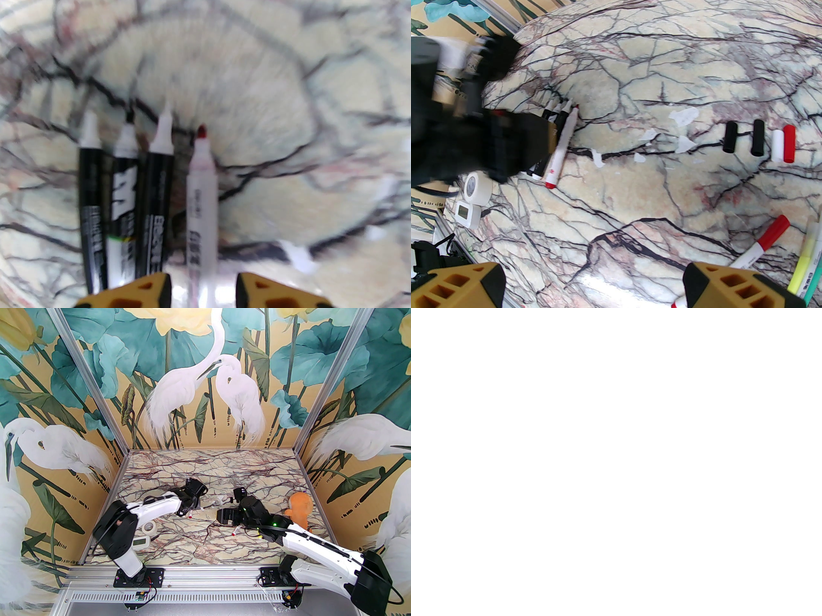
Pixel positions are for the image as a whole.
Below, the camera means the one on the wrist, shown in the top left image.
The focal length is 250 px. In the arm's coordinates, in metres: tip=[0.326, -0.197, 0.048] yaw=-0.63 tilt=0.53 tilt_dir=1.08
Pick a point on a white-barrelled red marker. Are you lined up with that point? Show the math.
White-barrelled red marker: pixel (201, 199)
Going straight down, the gripper lands at: (196, 252)
Error right in the picture ~ 0.004 m
Error up in the picture ~ 0.027 m
Picture right, in the arm's axes = (cos(yaw), sin(yaw)) = (cos(-0.63), sin(-0.63)) = (0.808, -0.589)
Picture up, in the arm's axes = (-sin(yaw), cos(yaw)) = (0.589, 0.808)
Move = error right * picture right + error up * picture up = 0.004 * (0.808, -0.589) + 0.027 * (0.589, 0.808) = (0.019, 0.019) m
New position = tip + move = (0.326, -0.197) + (0.019, 0.019) = (0.345, -0.178) m
Distance to move = sqrt(0.019**2 + 0.019**2) = 0.027 m
Lined up (within 0.02 m)? 0.027 >= 0.02, so no
